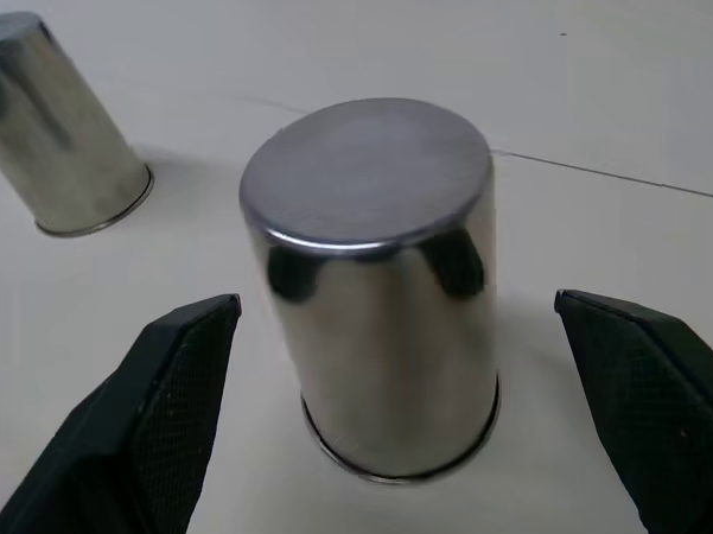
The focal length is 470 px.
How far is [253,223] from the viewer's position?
0.091 meters

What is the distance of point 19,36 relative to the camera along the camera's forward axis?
178 millimetres

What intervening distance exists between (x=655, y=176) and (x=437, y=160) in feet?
0.502

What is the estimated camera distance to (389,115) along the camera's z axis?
0.108m

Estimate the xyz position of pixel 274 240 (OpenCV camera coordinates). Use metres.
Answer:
(-0.015, -0.005, 0.087)

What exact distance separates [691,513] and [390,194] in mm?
66

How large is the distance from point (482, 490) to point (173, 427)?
0.085 metres

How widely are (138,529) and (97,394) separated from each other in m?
0.019

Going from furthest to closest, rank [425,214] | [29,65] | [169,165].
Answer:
[169,165], [29,65], [425,214]

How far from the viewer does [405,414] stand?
10.9 cm

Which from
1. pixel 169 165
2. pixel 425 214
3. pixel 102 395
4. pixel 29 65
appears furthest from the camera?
pixel 169 165

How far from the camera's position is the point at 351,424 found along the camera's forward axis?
0.375ft

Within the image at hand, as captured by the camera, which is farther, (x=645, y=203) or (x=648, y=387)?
(x=645, y=203)

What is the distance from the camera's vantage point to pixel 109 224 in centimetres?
22.8

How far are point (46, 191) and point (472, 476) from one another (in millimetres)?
214

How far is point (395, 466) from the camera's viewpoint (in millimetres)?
123

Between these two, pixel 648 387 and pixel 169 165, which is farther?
pixel 169 165

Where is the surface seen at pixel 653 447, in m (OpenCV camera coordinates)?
(0.044, 0.027, 0.070)

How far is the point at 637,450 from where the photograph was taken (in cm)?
7.3

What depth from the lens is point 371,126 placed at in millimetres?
105

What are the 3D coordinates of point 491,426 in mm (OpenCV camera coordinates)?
(38, 44, 130)

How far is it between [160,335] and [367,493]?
75 mm

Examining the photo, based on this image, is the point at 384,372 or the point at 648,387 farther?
the point at 384,372
